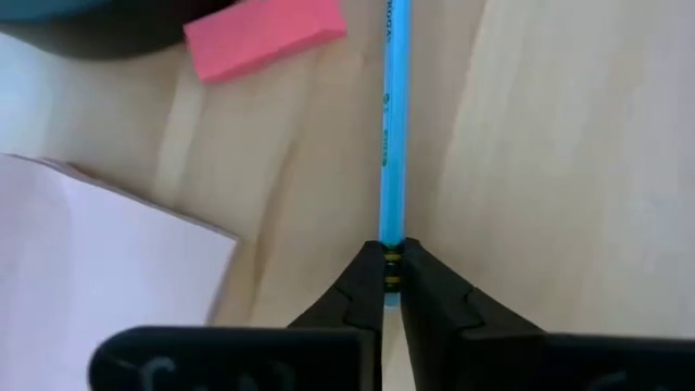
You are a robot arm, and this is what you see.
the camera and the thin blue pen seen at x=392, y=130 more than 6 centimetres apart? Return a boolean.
true
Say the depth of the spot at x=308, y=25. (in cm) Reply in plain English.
The depth is 9.0 centimetres.
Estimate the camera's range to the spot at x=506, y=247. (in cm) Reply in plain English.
9.2 centimetres or so.
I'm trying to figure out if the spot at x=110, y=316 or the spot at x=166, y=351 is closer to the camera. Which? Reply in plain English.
The spot at x=166, y=351 is closest.
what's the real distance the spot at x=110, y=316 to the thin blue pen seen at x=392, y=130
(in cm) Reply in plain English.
Straight line: 9.5 centimetres.
